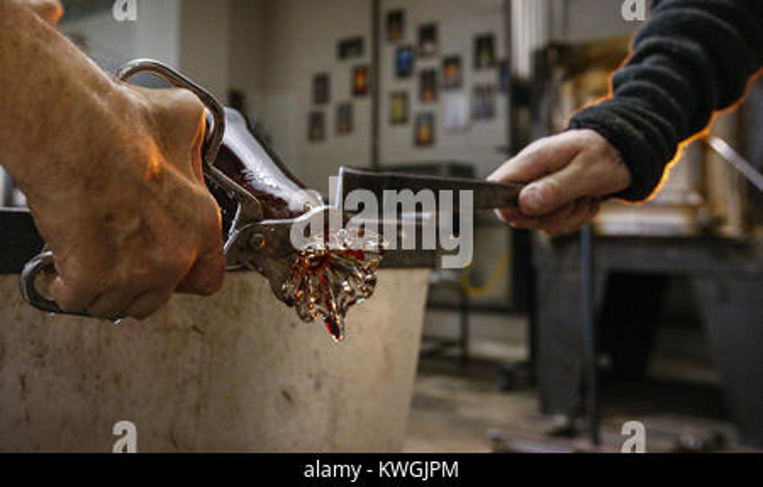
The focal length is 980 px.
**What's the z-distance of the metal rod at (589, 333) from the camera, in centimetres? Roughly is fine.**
204cm

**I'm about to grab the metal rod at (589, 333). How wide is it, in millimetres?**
25mm

